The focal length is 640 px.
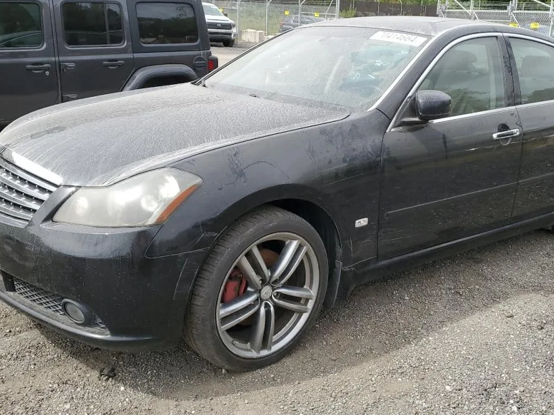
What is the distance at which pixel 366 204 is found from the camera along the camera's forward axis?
3.29 meters

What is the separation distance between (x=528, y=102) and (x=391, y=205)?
58.1 inches

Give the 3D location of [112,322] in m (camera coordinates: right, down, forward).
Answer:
(-0.67, 0.47, 2.71)

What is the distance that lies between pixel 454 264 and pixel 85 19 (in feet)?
15.8

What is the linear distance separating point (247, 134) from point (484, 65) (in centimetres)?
180

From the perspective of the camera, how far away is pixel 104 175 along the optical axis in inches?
109

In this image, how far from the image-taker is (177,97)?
3.91m

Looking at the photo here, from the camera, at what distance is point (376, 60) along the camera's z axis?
3742 mm

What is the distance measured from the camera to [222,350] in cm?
292

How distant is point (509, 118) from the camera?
3994 mm

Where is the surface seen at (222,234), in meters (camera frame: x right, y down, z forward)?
(-0.23, 0.12, 2.83)

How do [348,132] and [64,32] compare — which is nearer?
[348,132]

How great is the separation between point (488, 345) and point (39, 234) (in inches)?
90.1

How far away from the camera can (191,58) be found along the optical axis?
7679 mm

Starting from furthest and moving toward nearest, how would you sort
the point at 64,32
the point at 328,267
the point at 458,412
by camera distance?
1. the point at 64,32
2. the point at 328,267
3. the point at 458,412

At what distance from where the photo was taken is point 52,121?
3487 mm

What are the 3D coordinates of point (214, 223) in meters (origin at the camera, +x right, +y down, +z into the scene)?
(-0.26, 0.07, 2.75)

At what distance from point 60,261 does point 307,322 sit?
4.00 feet

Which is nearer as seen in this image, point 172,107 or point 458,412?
point 458,412

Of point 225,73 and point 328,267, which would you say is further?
point 225,73

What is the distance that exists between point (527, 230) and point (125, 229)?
9.77ft

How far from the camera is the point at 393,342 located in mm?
3401

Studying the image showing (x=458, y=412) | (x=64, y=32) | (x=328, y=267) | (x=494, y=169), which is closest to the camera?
(x=458, y=412)
